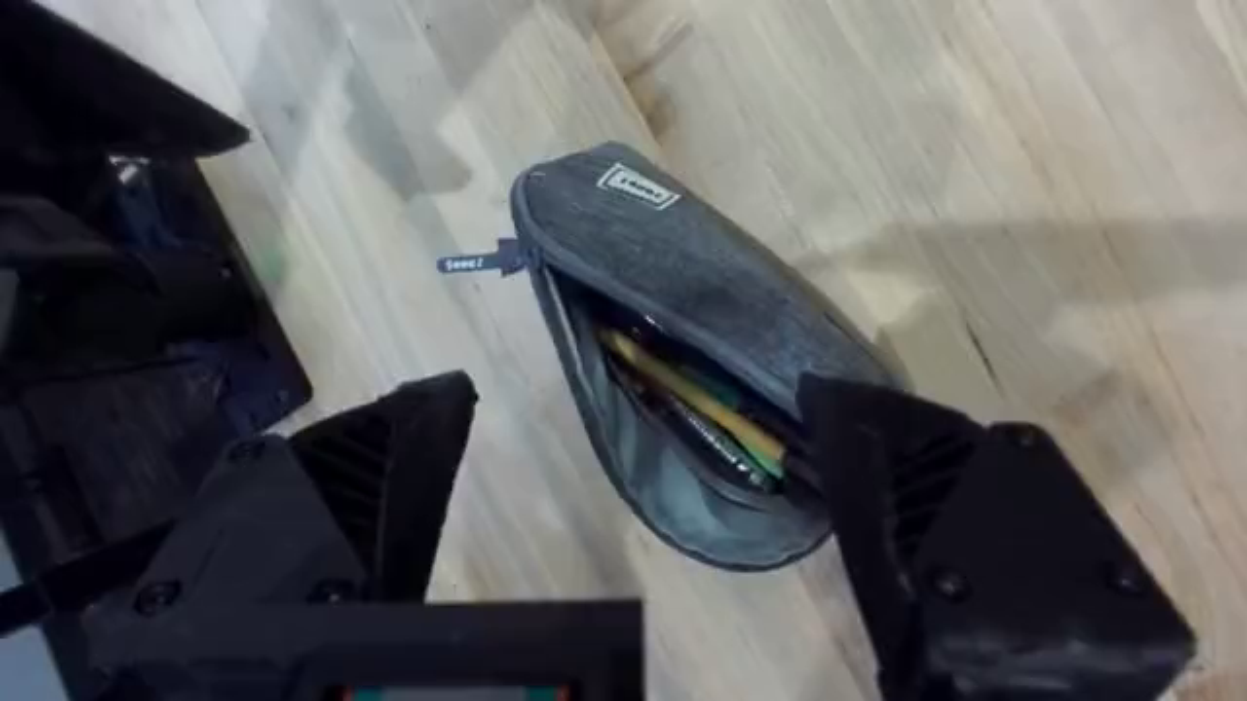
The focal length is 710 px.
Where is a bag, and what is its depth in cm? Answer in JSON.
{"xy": [655, 281], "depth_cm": 30.6}
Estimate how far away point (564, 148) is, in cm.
40.2
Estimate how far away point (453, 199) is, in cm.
43.1
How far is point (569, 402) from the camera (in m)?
0.422
